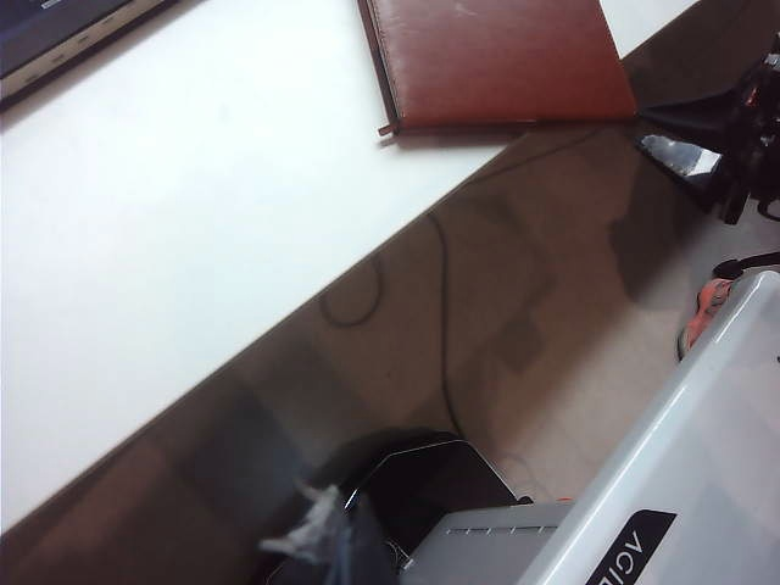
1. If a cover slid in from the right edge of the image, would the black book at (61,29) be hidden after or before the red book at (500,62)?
after
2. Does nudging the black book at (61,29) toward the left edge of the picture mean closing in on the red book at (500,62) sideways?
no
